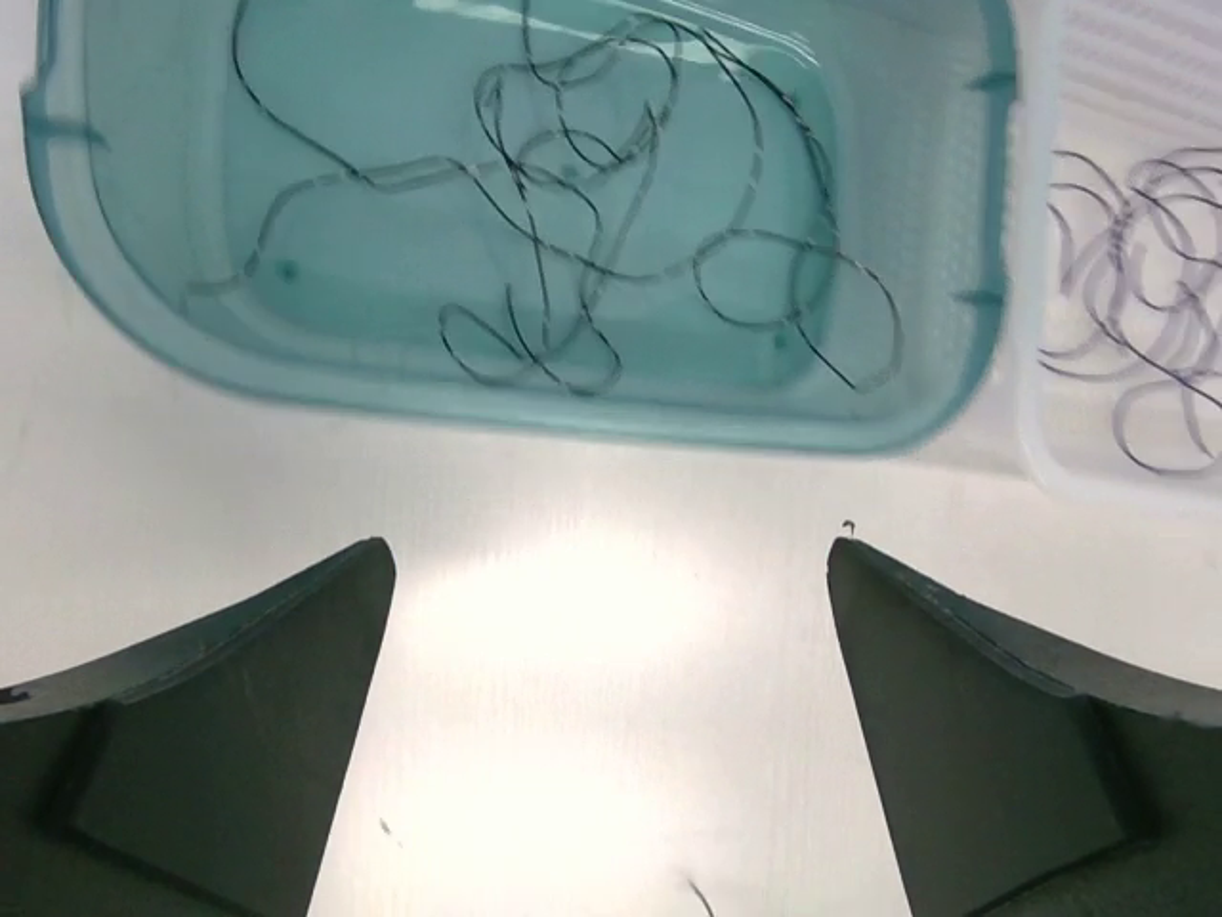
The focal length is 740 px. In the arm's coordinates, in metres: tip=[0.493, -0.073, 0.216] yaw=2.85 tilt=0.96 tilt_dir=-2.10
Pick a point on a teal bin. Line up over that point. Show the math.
Teal bin: pixel (673, 220)
Where the gripper would land: (447, 526)
Offset right in the picture ~ 0.108 m
Offset up in the picture ~ 0.150 m
Picture right, in the arm's axes = (cos(yaw), sin(yaw)) = (cos(2.85), sin(2.85)) = (-0.958, 0.287)
Picture up, in the arm's axes = (-sin(yaw), cos(yaw)) = (-0.287, -0.958)
Move = offset right * picture right + offset up * picture up = 0.108 * (-0.958, 0.287) + 0.150 * (-0.287, -0.958) = (-0.147, -0.113) m
New position = tip + move = (0.493, -0.073) + (-0.147, -0.113) = (0.346, -0.186) m
Length of the move = sqrt((-0.147)**2 + (-0.113)**2) = 0.185 m
Lined up already (within 0.02 m)? 0.185 >= 0.02, so no
